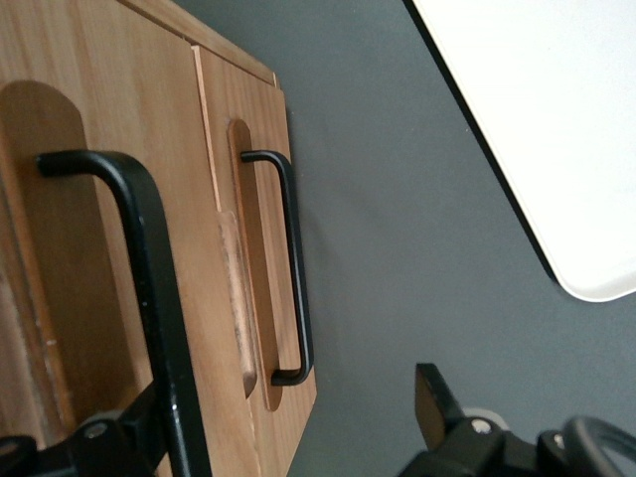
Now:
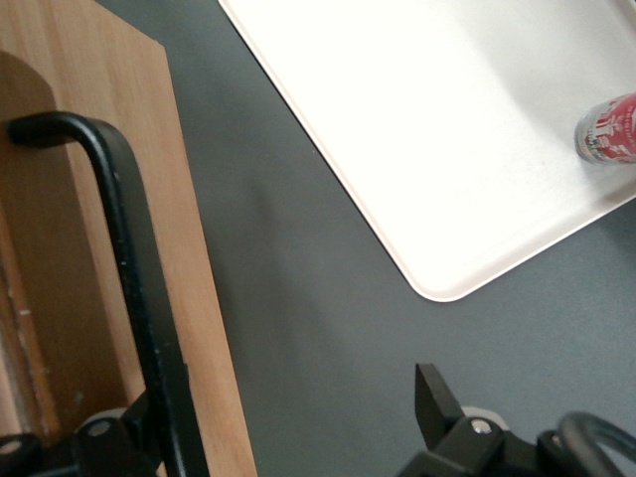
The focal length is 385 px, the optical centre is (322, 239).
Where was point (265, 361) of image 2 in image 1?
[381, 344]
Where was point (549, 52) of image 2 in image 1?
out of view
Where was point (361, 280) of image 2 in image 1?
[499, 271]
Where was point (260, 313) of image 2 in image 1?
[382, 295]
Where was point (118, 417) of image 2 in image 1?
on the gripper
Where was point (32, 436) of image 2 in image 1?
on the gripper
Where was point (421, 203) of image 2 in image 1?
[583, 195]
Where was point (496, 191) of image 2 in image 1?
out of view
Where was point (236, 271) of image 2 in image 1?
[361, 250]
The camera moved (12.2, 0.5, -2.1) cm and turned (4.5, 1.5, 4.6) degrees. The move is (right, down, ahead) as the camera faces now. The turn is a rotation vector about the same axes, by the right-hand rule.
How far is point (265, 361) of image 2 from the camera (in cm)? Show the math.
Match in image 1: (381, 344)
Lens distortion: small
Corrected for the turn = (381, 344) rotated by (-4.5, -1.5, -4.6) degrees = (382, 372)
Shift in x = 382 - 265 = 117 px
Pixels from centre = 382 - 322 = 60 px
Depth = (focal length * move right - pixels from centre * move ahead) / shift = (385 * 12.2 - 60 * (-2.1)) / 117 = (4697 - (-126)) / 117 = 4823 / 117 = 41.2 cm
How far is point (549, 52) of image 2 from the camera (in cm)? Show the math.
Match in image 1: out of view, so can't triangulate
Depth by eye ~ 32.0 cm
